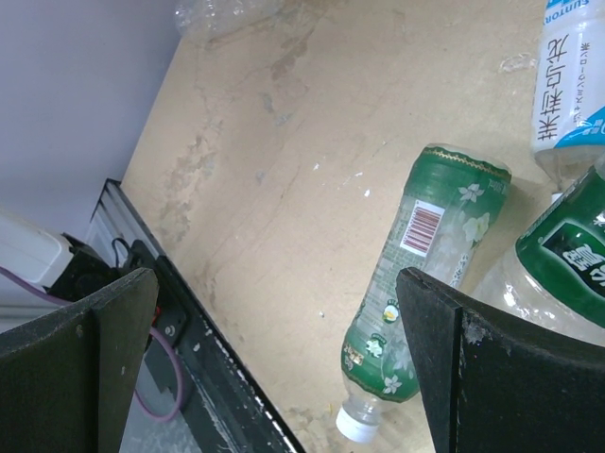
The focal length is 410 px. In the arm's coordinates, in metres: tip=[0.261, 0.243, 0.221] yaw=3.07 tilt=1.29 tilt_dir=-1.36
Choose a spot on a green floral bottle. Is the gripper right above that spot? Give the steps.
Green floral bottle: pixel (457, 184)
Spot straight below the gripper: (481, 309)
Gap right in the picture: about 0.017 m, ignoring height (the point only appears left of the landing spot because of the viewpoint)
Gap up in the picture: about 0.073 m
Picture right, in the arm's axes = (cos(yaw), sin(yaw)) = (cos(3.07), sin(3.07)) = (-0.997, 0.072)
Picture up, in the arm's axes = (-sin(yaw), cos(yaw)) = (-0.072, -0.997)
Move = gap right * picture right + gap up * picture up = 0.017 * (-0.997, 0.072) + 0.073 * (-0.072, -0.997) = (-0.022, -0.072) m
Target = tip + move = (0.261, 0.243) + (-0.022, -0.072) = (0.239, 0.171) m
Distance to move = sqrt((-0.022)^2 + (-0.072)^2) = 0.075 m
Lined up (within 0.02 m)? 0.075 >= 0.02, so no
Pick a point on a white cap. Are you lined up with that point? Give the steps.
White cap: pixel (359, 431)
Spot straight below the gripper: (481, 309)
Gap right in the picture: about -0.081 m
Gap up in the picture: about -0.084 m
Picture right, in the arm's axes = (cos(yaw), sin(yaw)) = (cos(3.07), sin(3.07)) = (-0.997, 0.072)
Picture up, in the arm's axes = (-sin(yaw), cos(yaw)) = (-0.072, -0.997)
Move = gap right * picture right + gap up * picture up = -0.081 * (-0.997, 0.072) + (-0.084) * (-0.072, -0.997) = (0.087, 0.078) m
Target = tip + move = (0.261, 0.243) + (0.087, 0.078) = (0.348, 0.321) m
Distance to move = sqrt(0.087^2 + 0.078^2) = 0.117 m
Lined up (within 0.02 m)? 0.117 >= 0.02, so no
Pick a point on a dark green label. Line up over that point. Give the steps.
Dark green label: pixel (594, 252)
Spot straight below the gripper: (481, 309)
Gap right in the picture: about 0.081 m
Gap up in the picture: about 0.015 m
Picture right, in the arm's axes = (cos(yaw), sin(yaw)) = (cos(3.07), sin(3.07)) = (-0.997, 0.072)
Picture up, in the arm's axes = (-sin(yaw), cos(yaw)) = (-0.072, -0.997)
Move = gap right * picture right + gap up * picture up = 0.081 * (-0.997, 0.072) + 0.015 * (-0.072, -0.997) = (-0.082, -0.009) m
Target = tip + move = (0.261, 0.243) + (-0.082, -0.009) = (0.179, 0.234) m
Distance to move = sqrt((-0.082)^2 + (-0.009)^2) = 0.082 m
Lined up before moving (within 0.02 m)? 0.082 >= 0.02, so no
